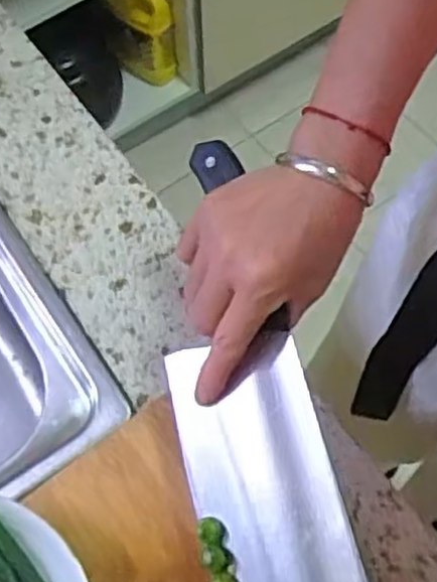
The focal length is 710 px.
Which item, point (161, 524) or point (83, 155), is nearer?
point (161, 524)

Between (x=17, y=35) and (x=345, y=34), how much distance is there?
37.5 cm

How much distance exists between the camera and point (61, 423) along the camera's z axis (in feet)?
1.669

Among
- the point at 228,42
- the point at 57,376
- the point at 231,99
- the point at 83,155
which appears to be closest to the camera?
the point at 57,376

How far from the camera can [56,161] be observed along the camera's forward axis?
58.6 cm

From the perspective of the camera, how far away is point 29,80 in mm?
620

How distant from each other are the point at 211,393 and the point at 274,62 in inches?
50.04

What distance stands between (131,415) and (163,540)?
0.086 meters

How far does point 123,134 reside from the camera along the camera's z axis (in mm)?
1453

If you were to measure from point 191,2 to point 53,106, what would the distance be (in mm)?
768

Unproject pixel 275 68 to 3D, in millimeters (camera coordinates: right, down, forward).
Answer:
(128, -502, 1583)

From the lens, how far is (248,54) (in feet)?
4.718

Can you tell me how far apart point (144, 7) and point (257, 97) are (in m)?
0.427

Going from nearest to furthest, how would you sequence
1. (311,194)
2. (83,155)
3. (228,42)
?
(311,194)
(83,155)
(228,42)

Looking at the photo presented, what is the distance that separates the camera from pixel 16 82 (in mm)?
619

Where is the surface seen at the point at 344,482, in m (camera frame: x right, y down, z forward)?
(0.082, 0.125, 0.480)

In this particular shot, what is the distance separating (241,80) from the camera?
1.502 metres

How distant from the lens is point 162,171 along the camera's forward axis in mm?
1571

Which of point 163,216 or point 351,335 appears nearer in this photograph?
point 163,216

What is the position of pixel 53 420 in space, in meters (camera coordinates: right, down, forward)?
(-0.118, 0.092, 0.509)

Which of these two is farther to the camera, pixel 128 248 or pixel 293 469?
pixel 128 248

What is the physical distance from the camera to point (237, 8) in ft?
4.347

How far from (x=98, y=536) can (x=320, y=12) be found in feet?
4.097
